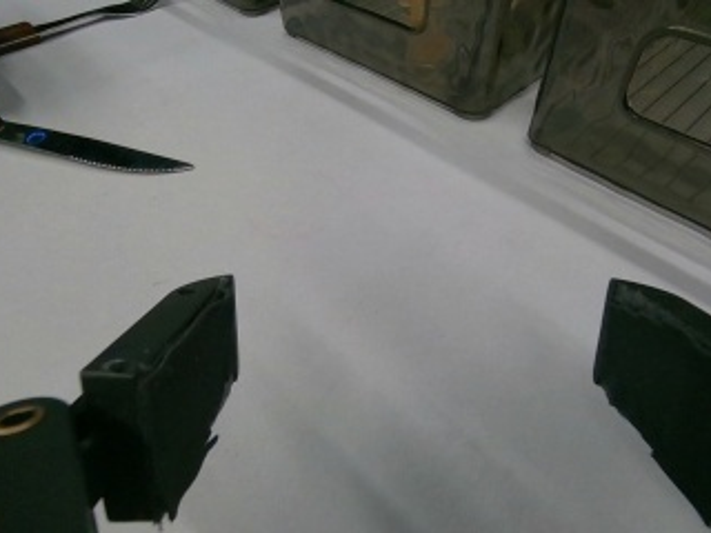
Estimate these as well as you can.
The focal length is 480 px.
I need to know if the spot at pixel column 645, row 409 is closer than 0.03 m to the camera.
no
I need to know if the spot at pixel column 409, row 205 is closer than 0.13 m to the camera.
no
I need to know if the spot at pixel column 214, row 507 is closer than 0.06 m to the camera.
no
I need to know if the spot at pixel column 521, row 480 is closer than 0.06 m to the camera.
no
